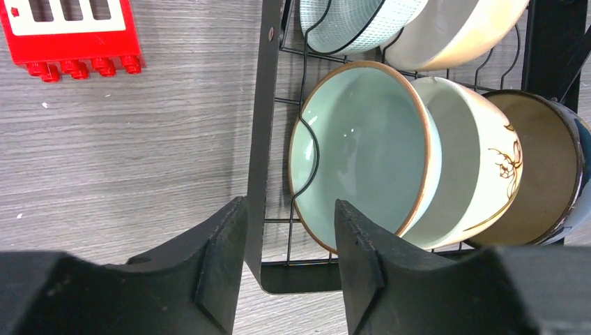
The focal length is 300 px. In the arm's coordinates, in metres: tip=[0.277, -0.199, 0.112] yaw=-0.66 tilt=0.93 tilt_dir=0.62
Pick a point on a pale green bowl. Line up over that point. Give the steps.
Pale green bowl: pixel (368, 118)
Where the gripper would land: (262, 196)
Error right in the image ~ 0.067 m
Error up in the image ~ 0.052 m
Image right, in the arm's axes = (cos(yaw), sin(yaw)) = (cos(-0.66), sin(-0.66)) = (0.790, -0.613)
Image up, in the arm's axes = (-sin(yaw), cos(yaw)) = (0.613, 0.790)
Move = error right * image right + error up * image up = 0.067 * (0.790, -0.613) + 0.052 * (0.613, 0.790) = (0.085, 0.000) m
Target = tip + move = (0.277, -0.199) + (0.085, 0.000) = (0.362, -0.199) m
Length of the move = sqrt(0.085**2 + 0.000**2) = 0.085 m
Already lined up (within 0.02 m)? 0.085 >= 0.02, so no
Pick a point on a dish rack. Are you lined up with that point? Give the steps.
Dish rack: pixel (550, 34)
Where the gripper would land: (262, 196)
Error right in the image ~ 0.282 m
Error up in the image ~ 0.148 m
Image right, in the arm's axes = (cos(yaw), sin(yaw)) = (cos(-0.66), sin(-0.66)) = (0.790, -0.613)
Image up, in the arm's axes = (-sin(yaw), cos(yaw)) = (0.613, 0.790)
Move = error right * image right + error up * image up = 0.282 * (0.790, -0.613) + 0.148 * (0.613, 0.790) = (0.314, -0.056) m
Target = tip + move = (0.277, -0.199) + (0.314, -0.056) = (0.591, -0.255) m
Length of the move = sqrt(0.314**2 + (-0.056)**2) = 0.319 m
Lined up (within 0.02 m)? 0.319 >= 0.02, so no
